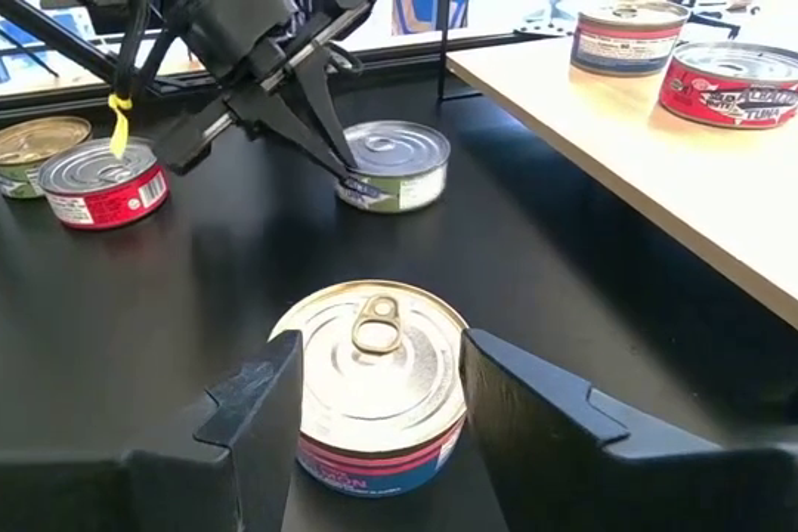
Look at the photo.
1. Would the silver-lidded tin at (401, 149) be too wide for fingers opened to 10 cm?
no
2. In the wrist camera image, does the gold lid at (27, 142) need to be moved right or left to be at the silver-lidded tin at (401, 149)?
right
3. Which way, left or right, should the gold lid at (27, 142) be dragged across the image to reach the red-labelled tin at (733, 83)?
right
4. Looking through the camera, how would the silver tin at (83, 172) have to move, left/right, up/down and forward/back, to end up at the red-labelled tin at (733, 83)?
right 43.1 cm, up 5.0 cm, back 3.3 cm
